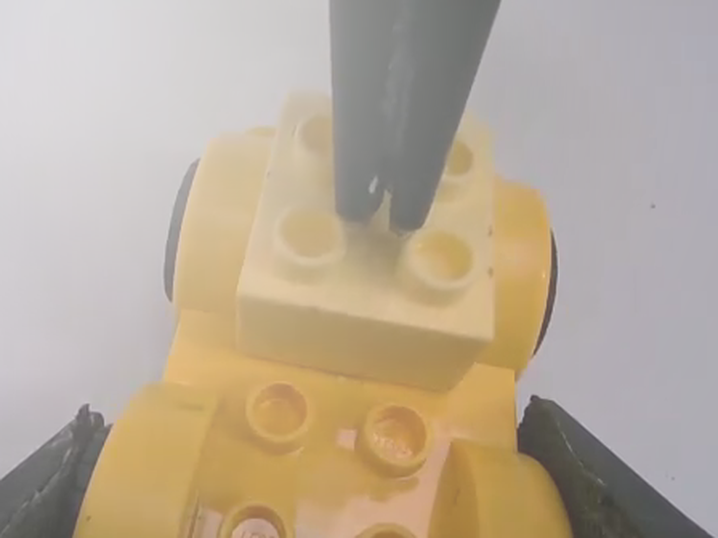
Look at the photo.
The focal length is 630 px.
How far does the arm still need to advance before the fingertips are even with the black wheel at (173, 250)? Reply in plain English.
Measured along the approach axis, the fingertips are short of the black wheel at (173, 250) by 19 millimetres.
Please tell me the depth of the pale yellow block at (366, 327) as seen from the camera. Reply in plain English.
In camera coordinates, the pale yellow block at (366, 327) has a depth of 82 millimetres.
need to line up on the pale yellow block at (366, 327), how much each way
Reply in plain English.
The alignment correction needed for the pale yellow block at (366, 327) in the end effector's frame is 10 millimetres right and 24 millimetres up.
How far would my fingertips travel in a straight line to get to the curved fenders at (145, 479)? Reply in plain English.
The straight-line distance between the gripper tips and the curved fenders at (145, 479) is 31 millimetres.
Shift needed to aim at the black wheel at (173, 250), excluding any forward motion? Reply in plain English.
Centering the claw on the black wheel at (173, 250) means moving it 18 millimetres left and 23 millimetres up.
